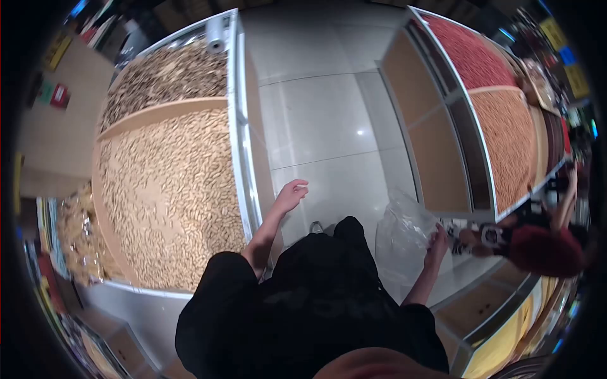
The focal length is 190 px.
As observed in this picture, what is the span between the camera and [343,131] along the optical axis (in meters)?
1.543

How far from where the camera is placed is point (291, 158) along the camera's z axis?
152.4cm

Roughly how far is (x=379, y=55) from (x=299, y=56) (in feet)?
2.822

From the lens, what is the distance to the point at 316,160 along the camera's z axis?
1.531 m

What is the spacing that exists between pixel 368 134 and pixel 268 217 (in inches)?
51.46

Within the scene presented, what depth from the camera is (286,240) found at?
1.427m

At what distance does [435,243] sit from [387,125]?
52.82 inches

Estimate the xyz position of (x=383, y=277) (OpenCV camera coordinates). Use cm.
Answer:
(28.7, 35.8, 64.5)

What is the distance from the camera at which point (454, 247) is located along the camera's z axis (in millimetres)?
1528

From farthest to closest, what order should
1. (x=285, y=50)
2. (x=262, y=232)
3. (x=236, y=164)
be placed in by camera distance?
1. (x=285, y=50)
2. (x=236, y=164)
3. (x=262, y=232)

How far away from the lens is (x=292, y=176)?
4.968 feet

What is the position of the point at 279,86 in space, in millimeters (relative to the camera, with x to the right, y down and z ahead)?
(-260, -871, 1547)

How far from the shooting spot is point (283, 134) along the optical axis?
1.531 meters

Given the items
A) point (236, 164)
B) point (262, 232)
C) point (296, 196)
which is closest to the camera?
point (262, 232)

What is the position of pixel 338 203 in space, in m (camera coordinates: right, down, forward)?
(0.235, 0.151, 1.545)

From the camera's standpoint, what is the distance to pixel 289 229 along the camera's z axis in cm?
145.9

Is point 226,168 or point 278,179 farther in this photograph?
point 278,179

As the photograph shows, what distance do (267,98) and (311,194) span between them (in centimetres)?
90.3

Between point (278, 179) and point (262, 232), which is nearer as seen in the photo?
point (262, 232)

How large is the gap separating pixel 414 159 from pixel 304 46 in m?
1.610

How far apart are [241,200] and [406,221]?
523mm

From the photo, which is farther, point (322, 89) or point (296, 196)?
point (322, 89)

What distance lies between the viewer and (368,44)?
1687 mm
